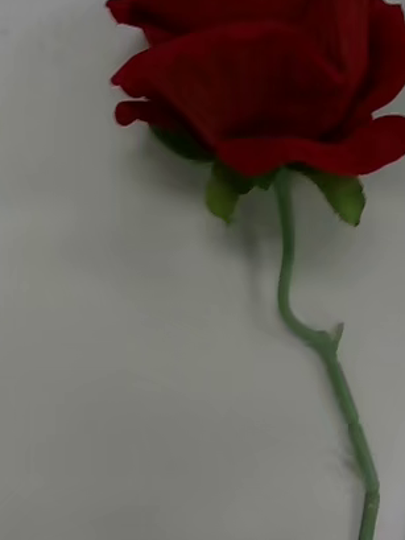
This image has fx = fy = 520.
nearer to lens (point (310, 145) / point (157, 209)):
point (310, 145)
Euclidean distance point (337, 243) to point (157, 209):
7 cm
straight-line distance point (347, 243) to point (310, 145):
8 cm
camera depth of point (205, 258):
19 cm
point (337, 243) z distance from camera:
20 cm
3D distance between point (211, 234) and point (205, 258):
1 cm
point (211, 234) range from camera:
19 cm
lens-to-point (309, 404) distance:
21 cm
